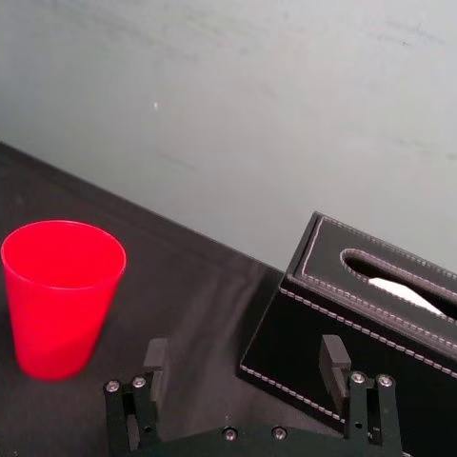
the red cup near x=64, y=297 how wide Approx. 56 mm.
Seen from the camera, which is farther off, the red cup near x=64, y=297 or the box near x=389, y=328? The box.
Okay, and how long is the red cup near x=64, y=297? Approx. 93 mm.
